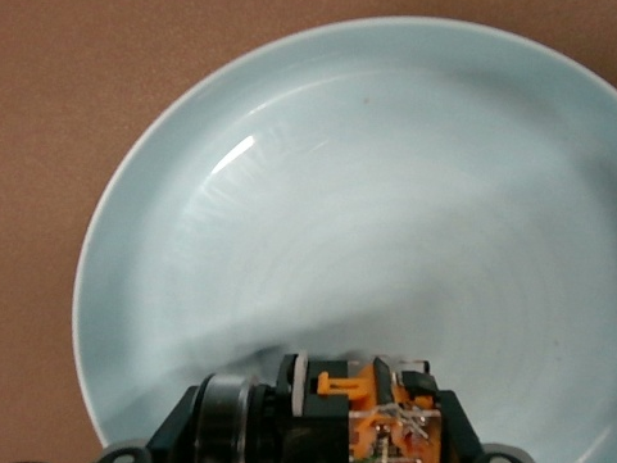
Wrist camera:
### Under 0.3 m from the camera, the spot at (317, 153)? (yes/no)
Yes

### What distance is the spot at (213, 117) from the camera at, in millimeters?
It's roughly 140 mm from the lens.

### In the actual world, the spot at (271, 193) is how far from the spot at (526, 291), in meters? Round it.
I'd say 0.08 m.

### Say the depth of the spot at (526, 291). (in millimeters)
About 149 mm from the camera.

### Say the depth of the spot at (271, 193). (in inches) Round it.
The depth is 6 in.

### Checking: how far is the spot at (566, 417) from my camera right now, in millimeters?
Its depth is about 156 mm.

